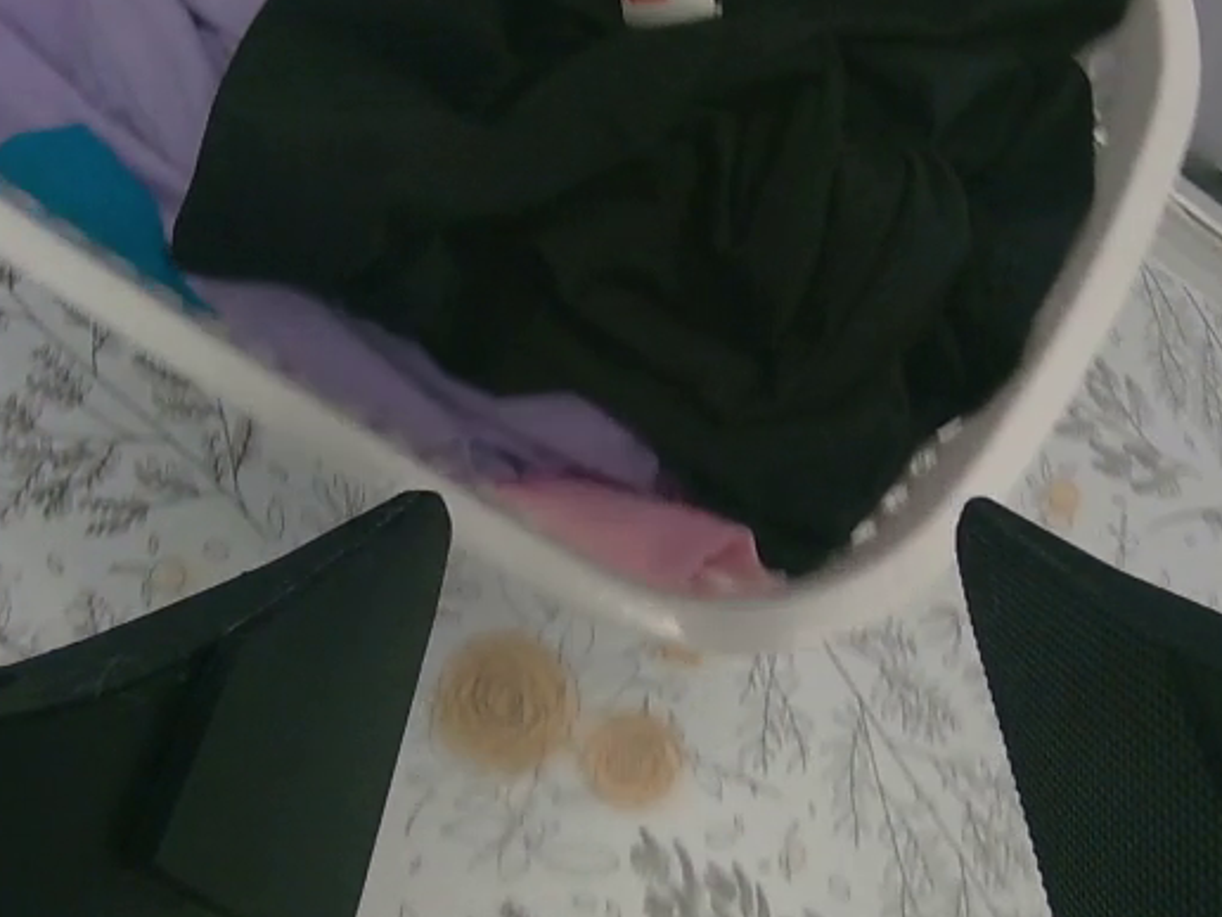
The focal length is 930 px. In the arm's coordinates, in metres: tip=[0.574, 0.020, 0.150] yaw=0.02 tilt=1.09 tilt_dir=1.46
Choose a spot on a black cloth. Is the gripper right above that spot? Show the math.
Black cloth: pixel (773, 226)
Going straight down, the gripper lands at: (641, 537)
Error right in the picture ≈ 0.020 m
Error up in the picture ≈ 0.061 m
Picture right, in the arm's axes = (cos(yaw), sin(yaw)) = (cos(0.02), sin(0.02)) = (1.000, 0.020)
Picture up, in the arm's axes = (-sin(yaw), cos(yaw)) = (-0.020, 1.000)
Move = error right × picture right + error up × picture up = 0.020 × (1.000, 0.020) + 0.061 × (-0.020, 1.000) = (0.019, 0.061) m
Goal = tip + move = (0.574, 0.020) + (0.019, 0.061) = (0.593, 0.081) m
Distance to move = √(0.019² + 0.061²) = 0.064 m
Lined up (within 0.02 m)? 0.064 ≥ 0.02, so no
